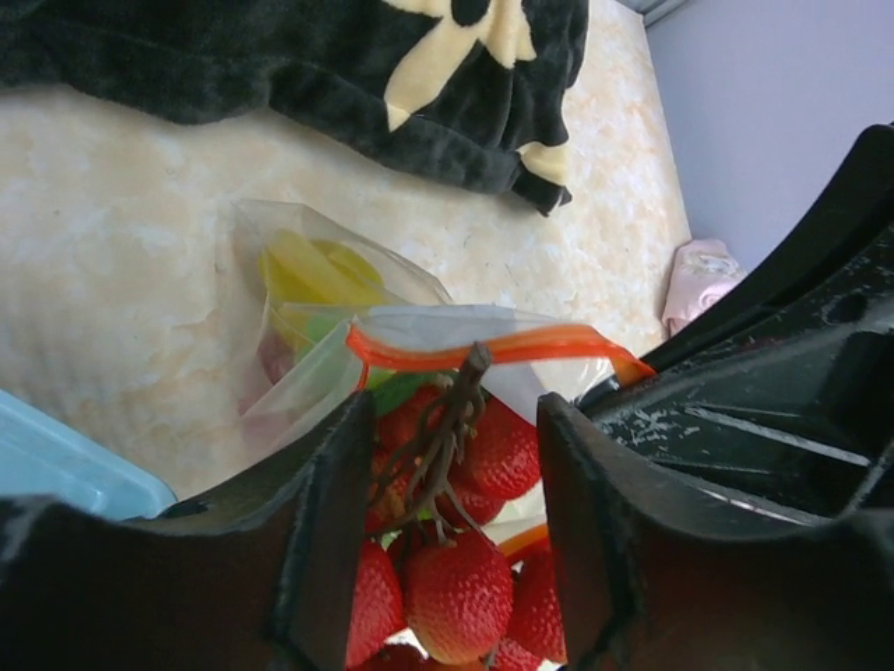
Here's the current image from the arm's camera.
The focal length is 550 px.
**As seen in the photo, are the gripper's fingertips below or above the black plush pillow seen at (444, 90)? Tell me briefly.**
The gripper's fingertips appear below the black plush pillow seen at (444, 90) in the photo.

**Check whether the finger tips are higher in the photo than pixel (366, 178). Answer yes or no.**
No.

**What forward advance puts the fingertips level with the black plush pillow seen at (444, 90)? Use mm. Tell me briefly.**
260 mm.

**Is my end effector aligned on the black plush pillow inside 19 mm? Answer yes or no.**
No.

